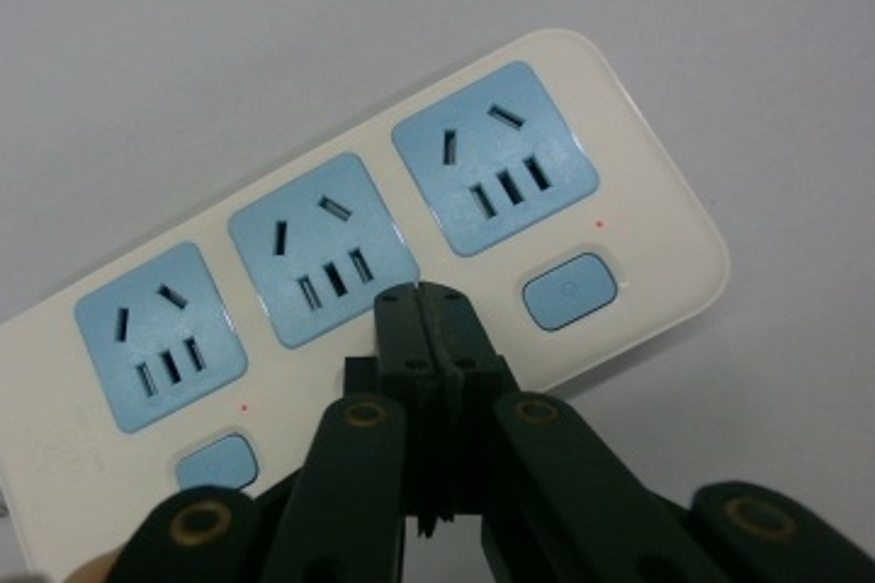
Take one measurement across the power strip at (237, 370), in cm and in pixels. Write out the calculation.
Actual size: about 16.4 cm
Opposite edges: (6, 492), (662, 147)
Apparent size = sqrt((662 - 6)^2 + (492 - 147)^2) = 741 px
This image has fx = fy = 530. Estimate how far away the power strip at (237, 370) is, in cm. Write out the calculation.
Depth = focal length * actual size / apparent size = 530 * 16.4 / 741 = 11.7 cm
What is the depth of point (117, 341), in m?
0.12
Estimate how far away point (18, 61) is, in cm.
17.3
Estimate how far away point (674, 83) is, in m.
0.14
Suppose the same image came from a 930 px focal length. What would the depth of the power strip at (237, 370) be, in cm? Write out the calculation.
Depth = focal length * actual size / apparent size = 930 * 16.4 / 741 = 20.6 cm
